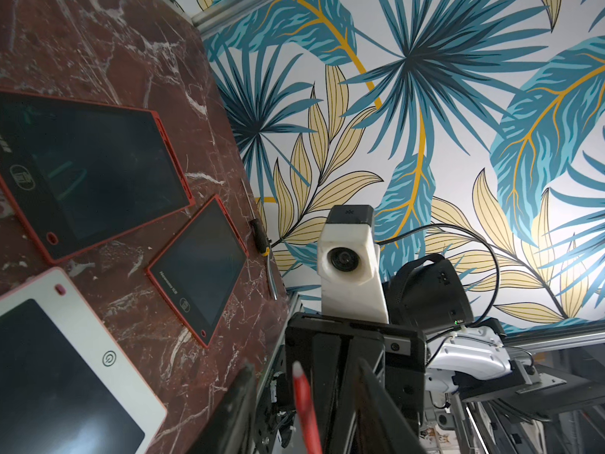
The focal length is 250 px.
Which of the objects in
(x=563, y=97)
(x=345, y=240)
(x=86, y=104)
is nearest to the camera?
(x=345, y=240)

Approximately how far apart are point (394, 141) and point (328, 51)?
0.266 meters

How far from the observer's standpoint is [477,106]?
0.592 metres

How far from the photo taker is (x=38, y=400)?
0.634 feet

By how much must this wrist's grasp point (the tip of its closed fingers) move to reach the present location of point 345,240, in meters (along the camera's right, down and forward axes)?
(0.024, -0.043, 0.051)

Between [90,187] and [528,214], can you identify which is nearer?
[90,187]

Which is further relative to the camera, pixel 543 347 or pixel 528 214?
pixel 543 347

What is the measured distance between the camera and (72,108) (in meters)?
0.275

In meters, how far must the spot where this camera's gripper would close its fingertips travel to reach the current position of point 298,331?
0.092

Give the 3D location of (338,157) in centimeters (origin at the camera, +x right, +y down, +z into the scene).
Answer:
(9.7, -17.5, 68.2)

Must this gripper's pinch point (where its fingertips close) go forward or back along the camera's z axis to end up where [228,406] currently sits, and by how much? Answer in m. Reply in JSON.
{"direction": "back", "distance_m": 0.024}

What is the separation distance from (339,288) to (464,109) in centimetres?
63.0

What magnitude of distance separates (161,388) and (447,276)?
328 mm

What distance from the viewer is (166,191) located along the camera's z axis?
1.236ft

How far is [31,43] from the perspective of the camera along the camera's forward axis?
255 millimetres

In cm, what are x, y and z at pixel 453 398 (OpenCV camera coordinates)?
(27.1, 28.7, 45.2)

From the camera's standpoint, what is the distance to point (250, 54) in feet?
2.176

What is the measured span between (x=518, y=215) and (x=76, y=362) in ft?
2.803

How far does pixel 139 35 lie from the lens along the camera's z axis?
41.1 cm

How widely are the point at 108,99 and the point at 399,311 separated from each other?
1.364 feet

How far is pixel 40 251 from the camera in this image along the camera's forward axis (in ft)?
0.721

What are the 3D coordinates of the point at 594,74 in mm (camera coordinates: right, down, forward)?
(624, -305, 535)

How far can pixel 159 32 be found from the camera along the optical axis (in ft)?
1.516

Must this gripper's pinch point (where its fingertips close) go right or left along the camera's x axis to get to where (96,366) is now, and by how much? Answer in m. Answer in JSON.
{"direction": "left", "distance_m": 0.191}

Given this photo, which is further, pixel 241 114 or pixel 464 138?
pixel 241 114

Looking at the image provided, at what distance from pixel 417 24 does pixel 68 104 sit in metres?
0.678

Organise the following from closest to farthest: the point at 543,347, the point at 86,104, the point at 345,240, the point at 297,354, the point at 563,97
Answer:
the point at 345,240 → the point at 297,354 → the point at 86,104 → the point at 563,97 → the point at 543,347
